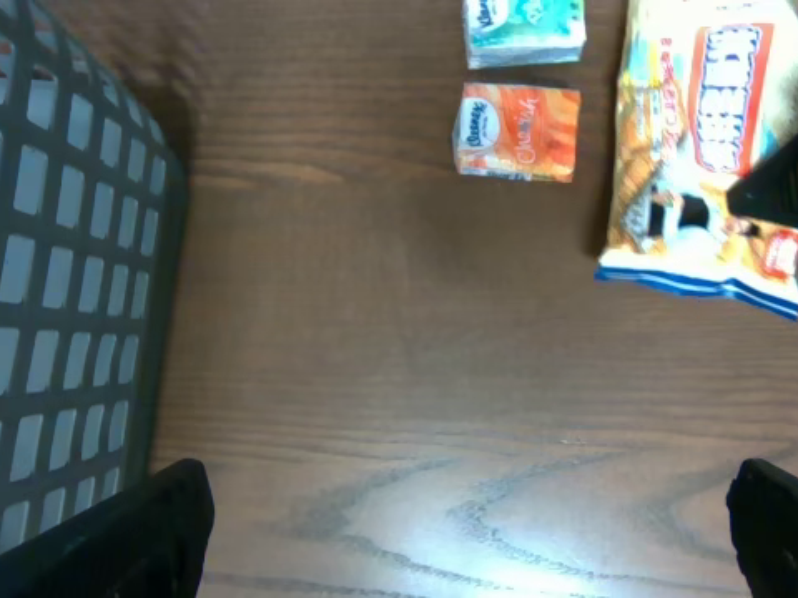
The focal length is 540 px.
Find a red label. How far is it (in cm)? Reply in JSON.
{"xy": [732, 50], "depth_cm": 32.4}
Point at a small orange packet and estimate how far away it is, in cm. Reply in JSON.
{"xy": [517, 118], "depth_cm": 32.8}
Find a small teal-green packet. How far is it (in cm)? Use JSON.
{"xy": [521, 32], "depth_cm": 33.3}
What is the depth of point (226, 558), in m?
0.333
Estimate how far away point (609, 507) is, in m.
0.325
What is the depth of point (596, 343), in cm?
33.7
